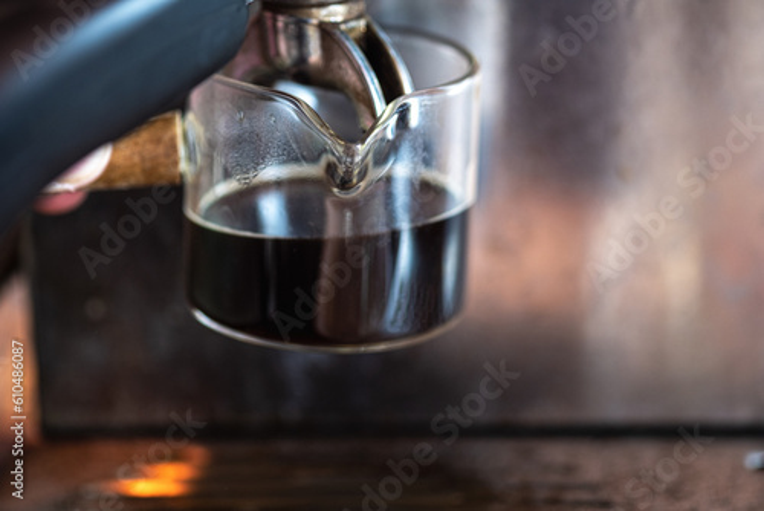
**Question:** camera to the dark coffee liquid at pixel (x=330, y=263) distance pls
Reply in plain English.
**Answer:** The dark coffee liquid at pixel (x=330, y=263) sits about 12.4 inches away.

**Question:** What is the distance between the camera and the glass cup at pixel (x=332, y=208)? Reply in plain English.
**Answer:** About 12.3 inches.

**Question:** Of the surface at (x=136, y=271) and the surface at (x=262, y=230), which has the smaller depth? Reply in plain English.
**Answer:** The surface at (x=262, y=230) is nearer.

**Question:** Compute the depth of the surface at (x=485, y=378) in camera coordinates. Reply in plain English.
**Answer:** About 16.2 inches from the camera.

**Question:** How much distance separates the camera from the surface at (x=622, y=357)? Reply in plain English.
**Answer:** I'd say 16.1 inches.

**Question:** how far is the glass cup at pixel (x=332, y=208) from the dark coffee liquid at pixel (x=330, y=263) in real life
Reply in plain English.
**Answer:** I get 0.5 inches.

